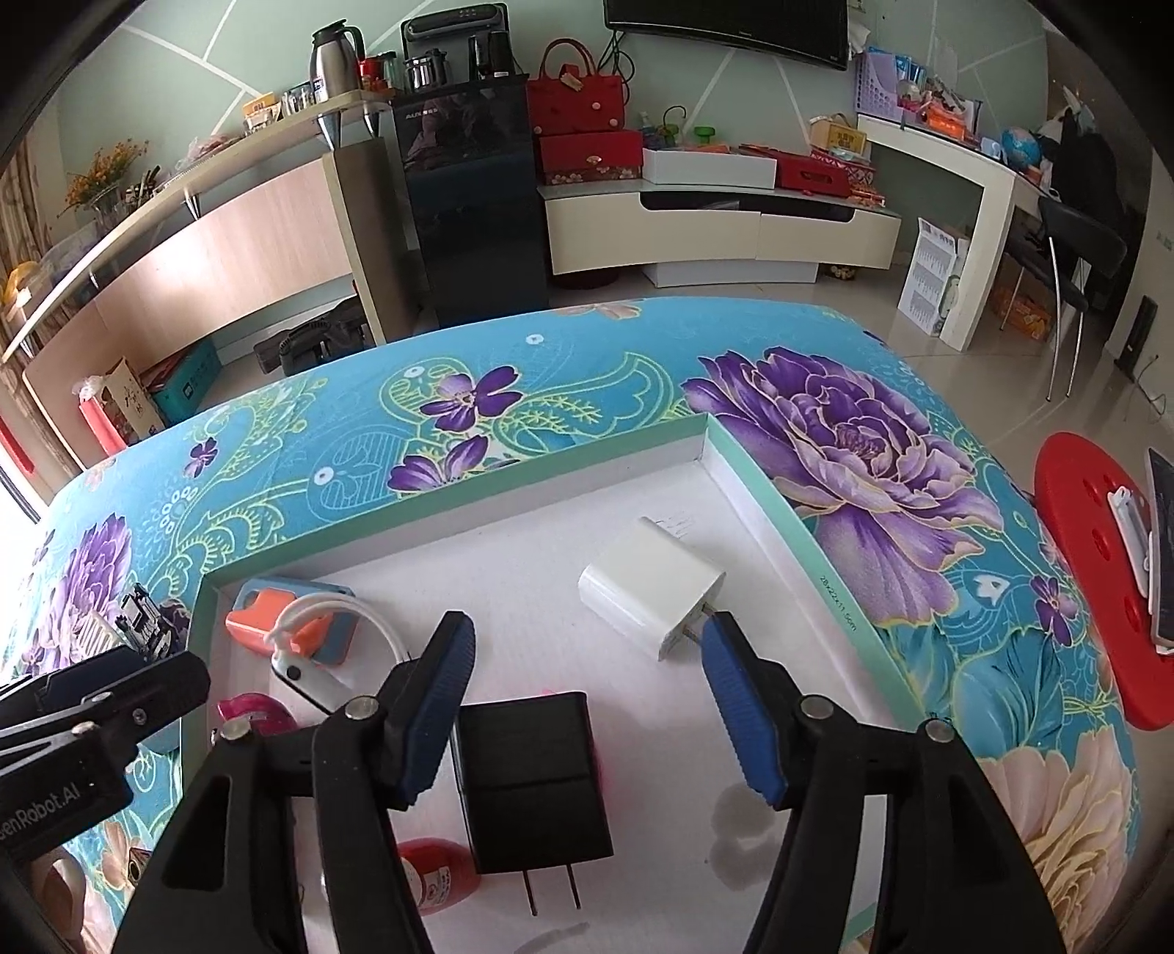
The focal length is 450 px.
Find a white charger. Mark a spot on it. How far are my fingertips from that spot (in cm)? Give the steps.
Where the fingertips would meet: pixel (588, 628), depth ≈ 12.9 cm
White charger: pixel (650, 599), depth ≈ 16.0 cm
Ahead = object depth - fingertip depth = 16.0 - 12.9 = 3.1 cm
Right of the fingertips ≈ 2.3 cm
Down from the fingertips ≈ -0.2 cm
Straight-line distance = sqrt(ahead^2 + right^2 + down^2) = sqrt(3.1^2 + 2.3^2 + (-0.2)^2) = 3.9 cm
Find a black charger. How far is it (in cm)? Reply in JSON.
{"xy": [533, 786], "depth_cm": 10.3}
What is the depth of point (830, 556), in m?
0.19
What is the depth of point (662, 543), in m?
0.17
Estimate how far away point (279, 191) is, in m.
0.82
